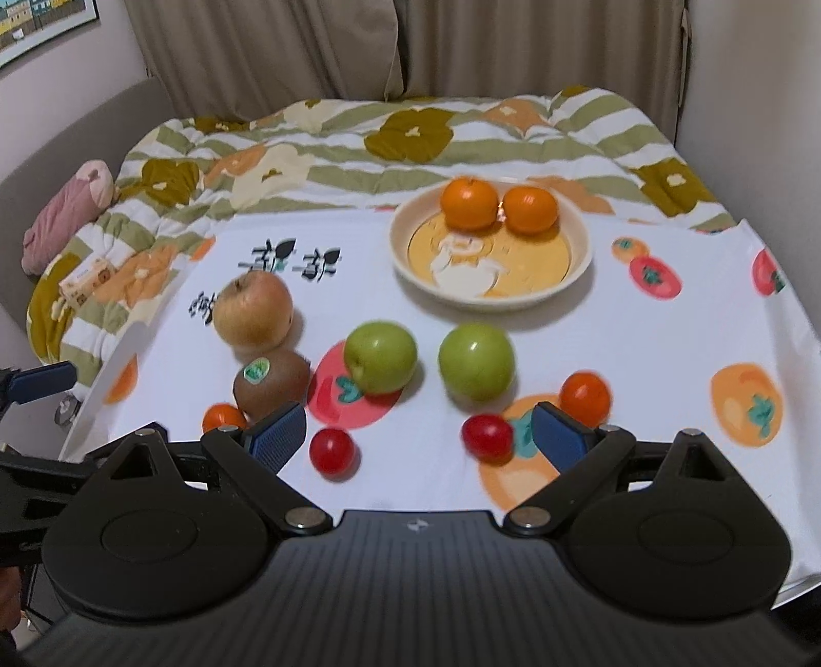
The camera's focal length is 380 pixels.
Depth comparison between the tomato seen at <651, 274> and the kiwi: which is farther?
The more distant is the tomato.

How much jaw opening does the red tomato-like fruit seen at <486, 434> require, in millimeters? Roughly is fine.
About 33 mm.

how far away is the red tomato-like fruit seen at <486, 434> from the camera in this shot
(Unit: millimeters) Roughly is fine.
It's about 230 mm away.

